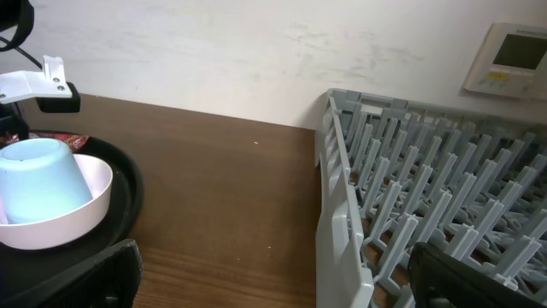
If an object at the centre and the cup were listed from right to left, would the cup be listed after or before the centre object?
After.
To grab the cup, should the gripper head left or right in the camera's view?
Left.
